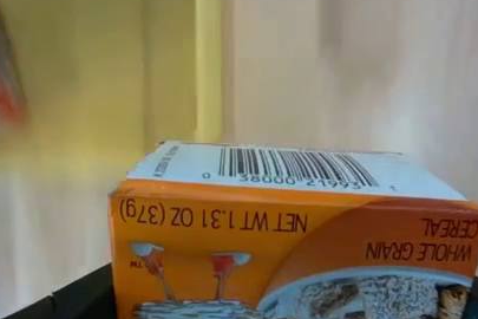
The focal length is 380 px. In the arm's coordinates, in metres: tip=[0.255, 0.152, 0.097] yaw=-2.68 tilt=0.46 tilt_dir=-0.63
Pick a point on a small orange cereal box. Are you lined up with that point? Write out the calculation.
Small orange cereal box: at (299, 277)
Spot straight below the gripper: (278, 265)
Offset right in the image ≈ 0.009 m
Offset up in the image ≈ 0.002 m
Image right, in the arm's axes = (cos(yaw), sin(yaw)) = (cos(-2.68), sin(-2.68)) = (-0.895, -0.445)
Image up, in the arm's axes = (-sin(yaw), cos(yaw)) = (0.445, -0.895)
Move = offset right × image right + offset up × image up = 0.009 × (-0.895, -0.445) + 0.002 × (0.445, -0.895) = (-0.007, -0.006) m
Goal = tip + move = (0.255, 0.152) + (-0.007, -0.006) = (0.248, 0.146) m
Distance to move = √((-0.007)² + (-0.006)²) = 0.009 m
Lined up (within 0.02 m)? 0.009 < 0.02, so yes
